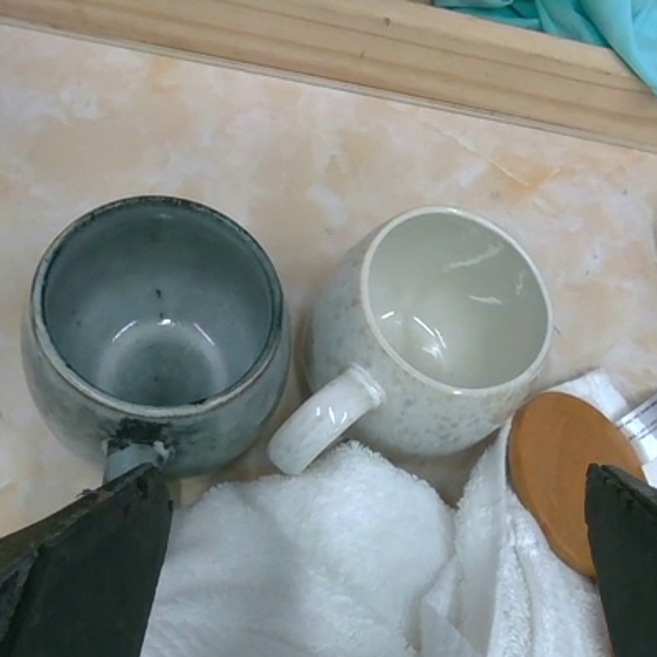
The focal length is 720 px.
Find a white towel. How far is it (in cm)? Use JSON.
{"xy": [376, 652], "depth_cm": 22.5}
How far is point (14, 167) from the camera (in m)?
0.325
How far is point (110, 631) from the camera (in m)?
0.116
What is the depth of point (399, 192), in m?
0.380
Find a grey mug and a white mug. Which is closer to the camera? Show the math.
Grey mug: at (156, 330), depth ≈ 31.0 cm
White mug: at (429, 331), depth ≈ 34.2 cm
Depths: 31.0 < 34.2
Closer: grey mug
